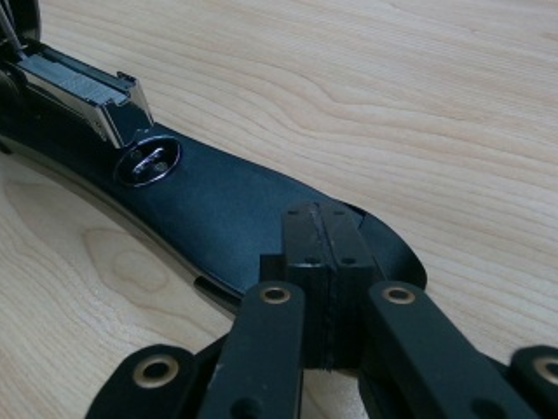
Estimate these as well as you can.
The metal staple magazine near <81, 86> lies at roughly 13.6 centimetres from the camera.
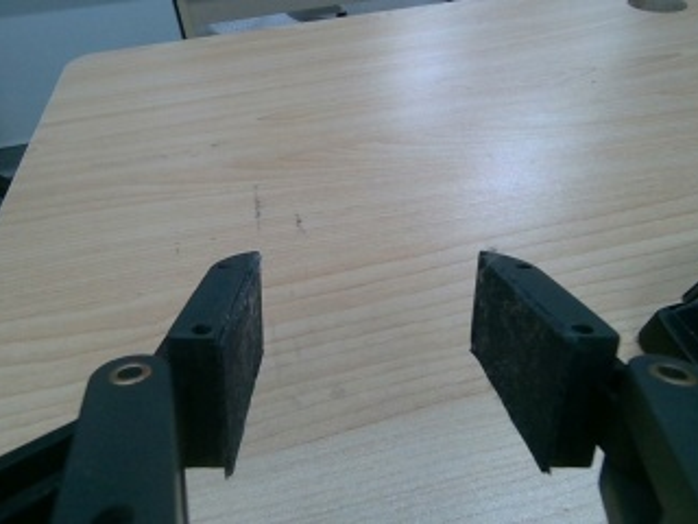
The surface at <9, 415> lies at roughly 17.4 centimetres from the camera.
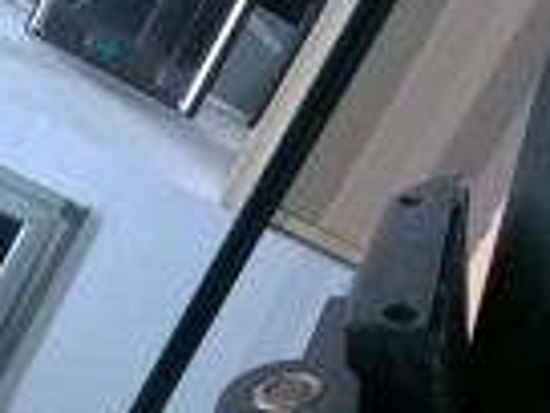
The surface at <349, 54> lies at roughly 113.7 centimetres from the camera.
